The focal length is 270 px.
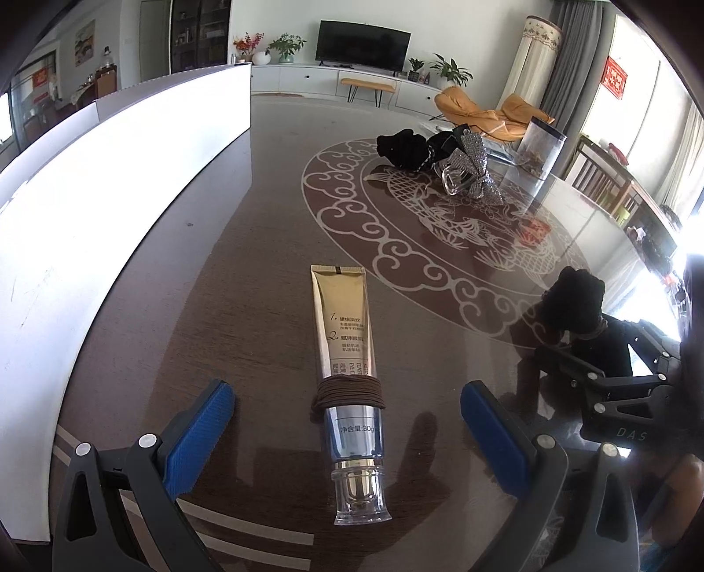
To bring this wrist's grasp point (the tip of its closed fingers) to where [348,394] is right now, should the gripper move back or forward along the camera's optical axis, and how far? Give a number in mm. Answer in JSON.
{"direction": "back", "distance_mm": 28}

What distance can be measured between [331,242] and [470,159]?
0.545 ft

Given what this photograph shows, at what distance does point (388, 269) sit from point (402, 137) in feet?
0.55

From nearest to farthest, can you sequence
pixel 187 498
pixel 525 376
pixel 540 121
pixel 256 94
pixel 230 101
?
1. pixel 187 498
2. pixel 525 376
3. pixel 230 101
4. pixel 540 121
5. pixel 256 94

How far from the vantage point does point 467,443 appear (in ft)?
0.38

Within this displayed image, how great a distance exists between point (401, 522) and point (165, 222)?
25.0 cm

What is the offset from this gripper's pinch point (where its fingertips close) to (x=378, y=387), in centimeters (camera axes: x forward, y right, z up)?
(-2.1, 1.4, 0.0)

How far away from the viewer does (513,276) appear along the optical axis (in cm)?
19.5

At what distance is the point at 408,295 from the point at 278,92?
3.00m

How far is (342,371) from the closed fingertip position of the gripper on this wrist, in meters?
0.02

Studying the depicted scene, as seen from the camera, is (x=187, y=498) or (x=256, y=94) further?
(x=256, y=94)

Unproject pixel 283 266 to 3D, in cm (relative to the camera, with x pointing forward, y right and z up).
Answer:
(16.5, -3.8, 2.4)

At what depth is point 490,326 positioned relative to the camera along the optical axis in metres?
0.16

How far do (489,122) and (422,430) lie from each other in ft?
6.54

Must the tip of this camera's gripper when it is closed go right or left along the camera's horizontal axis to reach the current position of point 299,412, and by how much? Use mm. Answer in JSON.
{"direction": "left", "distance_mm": 21}

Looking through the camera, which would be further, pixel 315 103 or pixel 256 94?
pixel 256 94

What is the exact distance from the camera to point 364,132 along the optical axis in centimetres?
33.5

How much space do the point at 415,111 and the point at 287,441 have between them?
292.7cm

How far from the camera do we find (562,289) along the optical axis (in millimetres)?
150

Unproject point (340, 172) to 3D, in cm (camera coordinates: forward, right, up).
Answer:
(24.5, -0.4, 13.1)

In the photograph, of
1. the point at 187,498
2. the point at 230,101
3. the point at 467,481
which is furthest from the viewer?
the point at 230,101

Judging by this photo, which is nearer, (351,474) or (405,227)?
(351,474)

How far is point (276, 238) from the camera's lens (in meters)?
0.18

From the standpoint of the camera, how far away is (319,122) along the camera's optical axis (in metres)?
0.34

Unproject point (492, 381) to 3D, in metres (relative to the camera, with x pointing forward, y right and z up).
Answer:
(0.138, 0.086, -0.045)

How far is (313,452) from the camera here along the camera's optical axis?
0.349 ft

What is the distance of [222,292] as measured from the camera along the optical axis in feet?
0.48
